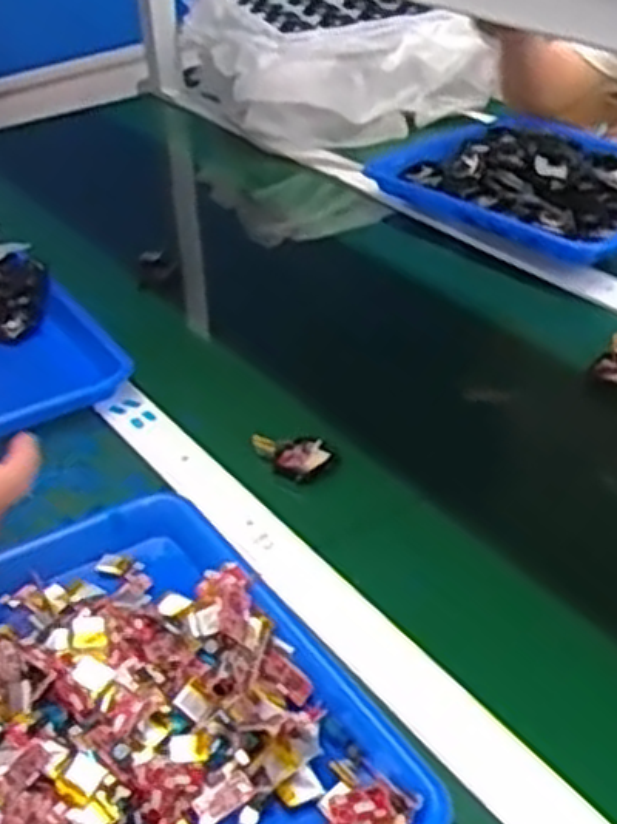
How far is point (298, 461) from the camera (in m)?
0.819
